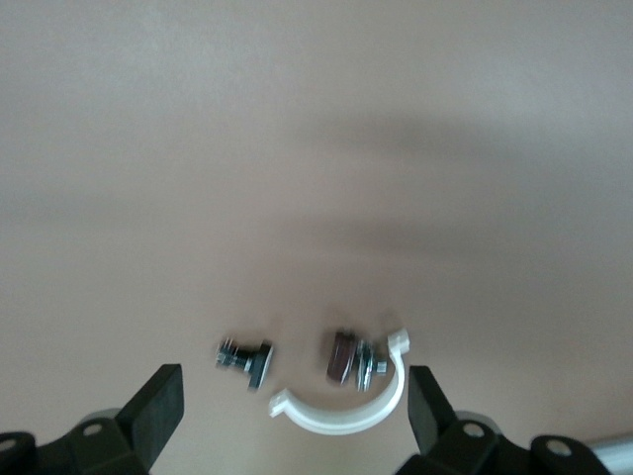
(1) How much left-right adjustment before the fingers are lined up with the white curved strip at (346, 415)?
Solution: Roughly 1.8 inches to the right.
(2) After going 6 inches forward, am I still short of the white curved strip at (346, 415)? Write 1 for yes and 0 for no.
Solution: 1
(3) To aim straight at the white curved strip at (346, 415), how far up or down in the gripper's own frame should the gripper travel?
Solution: That's 8.0 inches down, gripper frame.
